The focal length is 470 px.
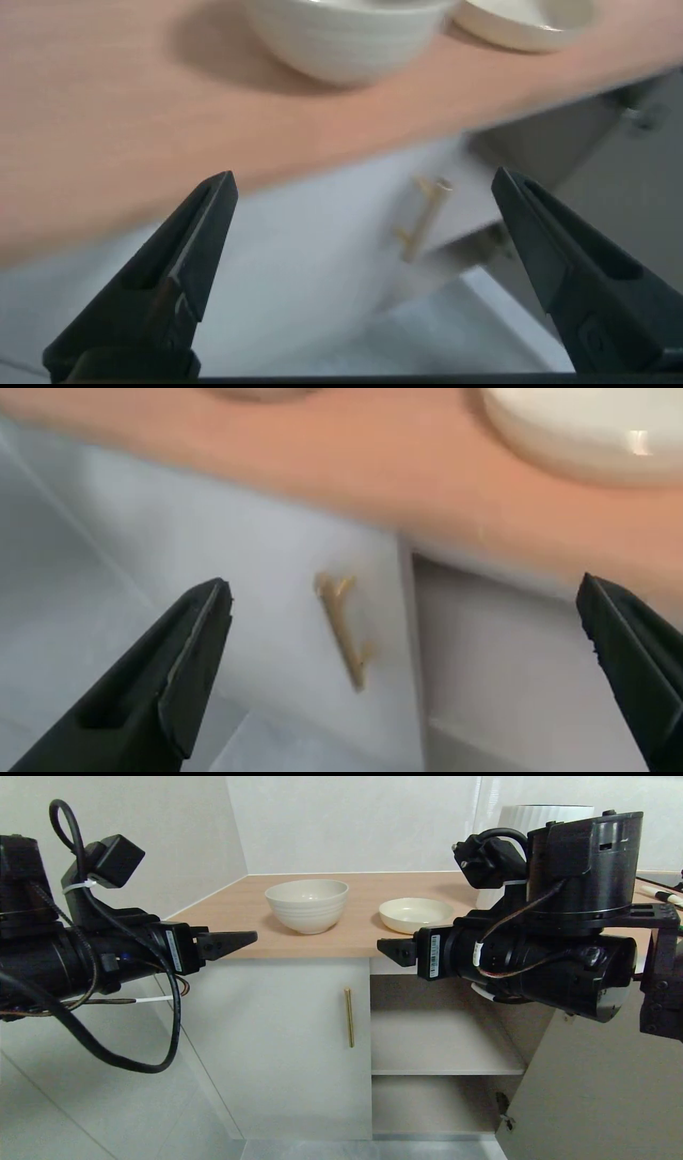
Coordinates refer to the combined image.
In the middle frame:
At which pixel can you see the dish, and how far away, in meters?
(632, 403), 0.243 meters

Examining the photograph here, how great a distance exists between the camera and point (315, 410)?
29.7 centimetres

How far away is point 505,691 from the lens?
0.512 metres

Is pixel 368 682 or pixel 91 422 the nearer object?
pixel 91 422

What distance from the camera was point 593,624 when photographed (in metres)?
0.112

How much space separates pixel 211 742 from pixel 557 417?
0.899 m

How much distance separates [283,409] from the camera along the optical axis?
305 mm

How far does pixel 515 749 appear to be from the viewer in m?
0.482

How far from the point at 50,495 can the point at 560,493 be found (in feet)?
1.777

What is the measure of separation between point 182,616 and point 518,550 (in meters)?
0.160

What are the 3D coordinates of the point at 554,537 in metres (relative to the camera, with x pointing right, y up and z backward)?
(0.095, 0.019, -0.201)

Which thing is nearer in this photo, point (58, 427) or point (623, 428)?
point (623, 428)

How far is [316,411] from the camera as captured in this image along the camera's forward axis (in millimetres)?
297

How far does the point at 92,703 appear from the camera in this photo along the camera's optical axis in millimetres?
80

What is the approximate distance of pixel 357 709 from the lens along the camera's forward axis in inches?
23.69

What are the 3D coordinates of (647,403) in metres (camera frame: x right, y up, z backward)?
(0.164, 0.095, -0.241)

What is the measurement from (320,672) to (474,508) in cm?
37.9

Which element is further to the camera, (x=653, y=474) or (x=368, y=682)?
(x=368, y=682)
